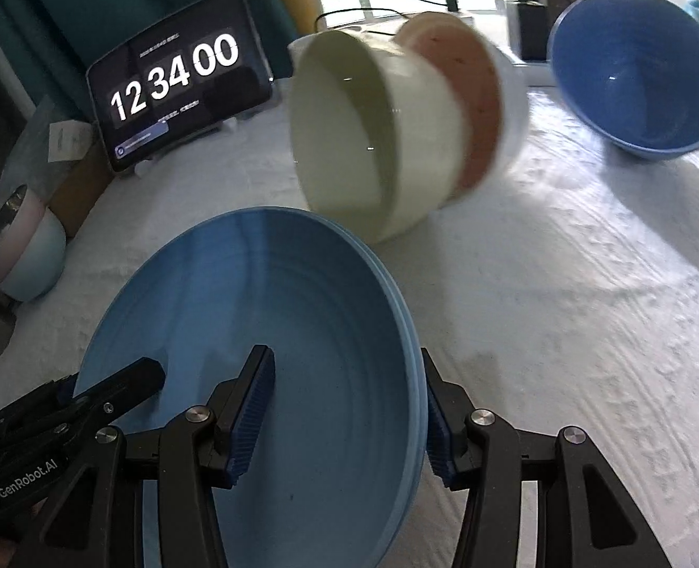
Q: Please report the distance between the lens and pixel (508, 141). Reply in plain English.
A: Approximately 5 inches.
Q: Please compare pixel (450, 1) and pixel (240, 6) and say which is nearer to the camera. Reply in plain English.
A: Pixel (450, 1) is closer.
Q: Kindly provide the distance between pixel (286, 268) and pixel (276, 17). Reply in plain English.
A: approx 14 inches
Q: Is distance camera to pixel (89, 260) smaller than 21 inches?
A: yes
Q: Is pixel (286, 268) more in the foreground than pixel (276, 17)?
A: yes
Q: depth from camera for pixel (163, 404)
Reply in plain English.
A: 6 inches or so.
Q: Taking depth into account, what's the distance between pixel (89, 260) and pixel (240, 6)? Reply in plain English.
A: Close to 14 inches.
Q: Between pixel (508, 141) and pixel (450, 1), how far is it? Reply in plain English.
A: roughly 9 inches
